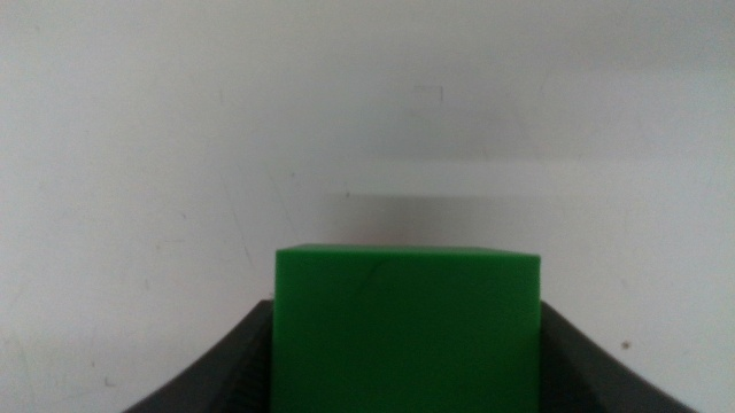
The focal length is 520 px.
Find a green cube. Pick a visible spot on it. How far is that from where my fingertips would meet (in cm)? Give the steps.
Where the fingertips would meet: pixel (392, 348), depth ≈ 11.9 cm
Green cube: pixel (407, 321), depth ≈ 9.7 cm
Ahead = object depth - fingertip depth = 9.7 - 11.9 = -2.2 cm
Right of the fingertips ≈ 0.1 cm
Down from the fingertips ≈ -1.1 cm
Total distance = sqrt(ahead^2 + right^2 + down^2) = sqrt((-2.2)^2 + 0.1^2 + (-1.1)^2) = 2.5 cm
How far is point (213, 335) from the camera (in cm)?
24.4
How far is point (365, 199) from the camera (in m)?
0.25
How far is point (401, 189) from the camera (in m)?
0.25
